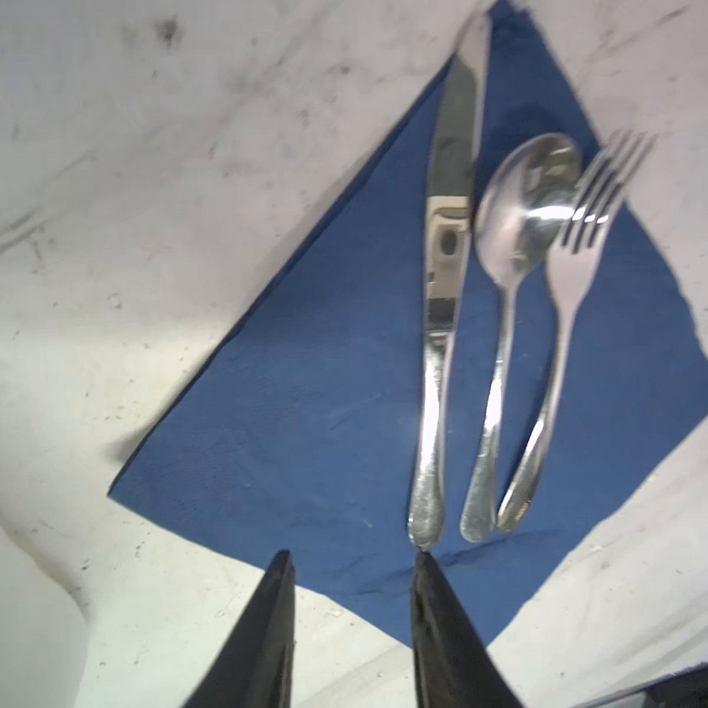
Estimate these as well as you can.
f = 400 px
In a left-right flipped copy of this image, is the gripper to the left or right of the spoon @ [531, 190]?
right
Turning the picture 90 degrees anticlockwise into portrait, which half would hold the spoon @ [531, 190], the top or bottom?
top
